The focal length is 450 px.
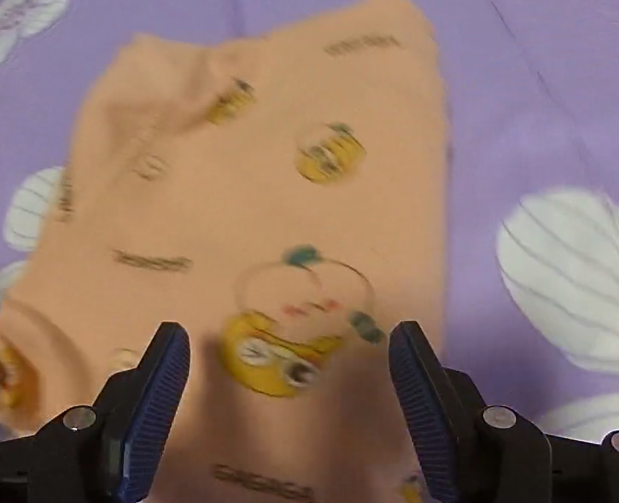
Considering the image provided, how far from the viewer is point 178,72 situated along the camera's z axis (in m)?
0.20

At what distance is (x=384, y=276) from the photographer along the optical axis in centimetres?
14.0

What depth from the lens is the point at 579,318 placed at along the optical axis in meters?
0.14

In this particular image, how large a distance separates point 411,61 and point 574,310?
0.12 meters

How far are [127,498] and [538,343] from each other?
0.14 metres

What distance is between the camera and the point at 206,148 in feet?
0.59

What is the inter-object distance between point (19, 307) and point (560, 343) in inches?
7.86

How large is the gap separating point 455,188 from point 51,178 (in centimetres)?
23.9

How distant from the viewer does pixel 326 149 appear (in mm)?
164

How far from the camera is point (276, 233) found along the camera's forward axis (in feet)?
0.50

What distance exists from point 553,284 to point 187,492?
0.473 ft

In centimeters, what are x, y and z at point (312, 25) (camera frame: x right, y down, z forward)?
(0.2, -10.8, 19.8)

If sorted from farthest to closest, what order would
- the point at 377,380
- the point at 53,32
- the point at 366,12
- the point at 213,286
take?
the point at 53,32 → the point at 366,12 → the point at 213,286 → the point at 377,380

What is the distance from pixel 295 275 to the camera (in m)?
0.14

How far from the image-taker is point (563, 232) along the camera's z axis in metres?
0.16

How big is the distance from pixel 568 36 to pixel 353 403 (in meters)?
0.22

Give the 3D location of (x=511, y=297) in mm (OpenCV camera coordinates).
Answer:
(73, 18, 153)

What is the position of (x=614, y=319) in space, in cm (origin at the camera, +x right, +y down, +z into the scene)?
(11.1, 2.7, 13.7)

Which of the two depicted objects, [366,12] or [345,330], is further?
[366,12]

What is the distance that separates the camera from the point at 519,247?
0.16 meters

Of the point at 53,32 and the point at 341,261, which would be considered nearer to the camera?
the point at 341,261

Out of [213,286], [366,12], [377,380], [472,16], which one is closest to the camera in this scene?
[377,380]
